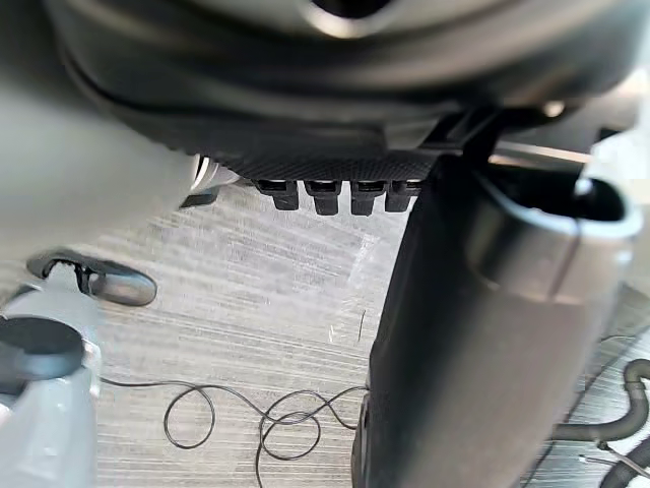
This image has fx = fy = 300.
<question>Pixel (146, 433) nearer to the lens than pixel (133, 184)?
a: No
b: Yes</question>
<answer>a</answer>
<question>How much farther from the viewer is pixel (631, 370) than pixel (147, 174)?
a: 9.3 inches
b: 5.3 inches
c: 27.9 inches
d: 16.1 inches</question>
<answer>c</answer>
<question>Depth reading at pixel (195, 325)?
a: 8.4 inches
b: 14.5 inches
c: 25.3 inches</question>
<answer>c</answer>
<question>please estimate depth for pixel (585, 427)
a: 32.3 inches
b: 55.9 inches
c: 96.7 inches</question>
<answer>a</answer>
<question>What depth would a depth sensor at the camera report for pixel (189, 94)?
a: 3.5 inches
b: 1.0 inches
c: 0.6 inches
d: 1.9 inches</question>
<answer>d</answer>
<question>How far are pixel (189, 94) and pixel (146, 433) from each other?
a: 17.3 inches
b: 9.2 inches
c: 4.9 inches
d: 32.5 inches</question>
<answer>d</answer>
